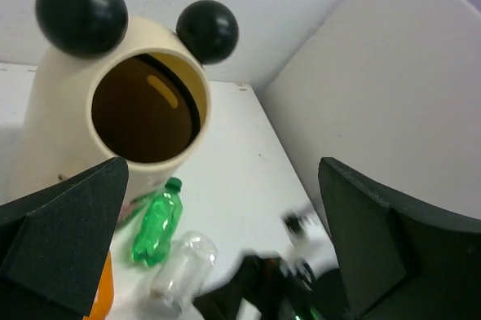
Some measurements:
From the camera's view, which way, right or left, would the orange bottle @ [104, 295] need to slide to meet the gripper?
Right.

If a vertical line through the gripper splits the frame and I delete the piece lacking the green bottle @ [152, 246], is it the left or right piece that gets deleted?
Right.

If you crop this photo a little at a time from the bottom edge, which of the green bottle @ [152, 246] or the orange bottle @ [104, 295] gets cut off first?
The orange bottle.

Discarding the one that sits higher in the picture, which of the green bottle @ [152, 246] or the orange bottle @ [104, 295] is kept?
The orange bottle.

